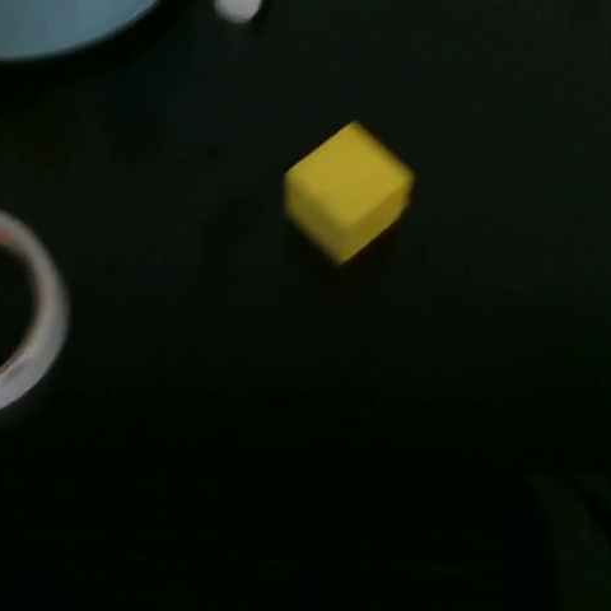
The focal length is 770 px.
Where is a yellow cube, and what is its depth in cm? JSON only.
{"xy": [348, 191], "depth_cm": 32.3}
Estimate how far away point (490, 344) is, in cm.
33.4
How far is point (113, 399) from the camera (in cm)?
32.9
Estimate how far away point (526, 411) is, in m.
0.323
